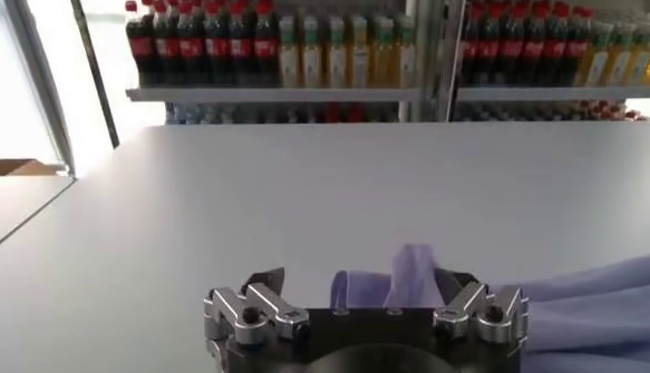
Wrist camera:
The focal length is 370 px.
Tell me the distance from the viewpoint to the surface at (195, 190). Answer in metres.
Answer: Approximately 0.451 metres.
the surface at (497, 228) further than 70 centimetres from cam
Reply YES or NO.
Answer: NO
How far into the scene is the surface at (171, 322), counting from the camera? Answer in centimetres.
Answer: Its depth is about 28.1 centimetres.
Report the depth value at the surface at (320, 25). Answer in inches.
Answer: Close to 43.4 inches.
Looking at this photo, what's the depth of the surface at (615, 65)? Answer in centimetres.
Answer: Around 113.9 centimetres.
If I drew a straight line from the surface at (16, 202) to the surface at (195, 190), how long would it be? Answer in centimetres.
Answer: approx 19.5 centimetres
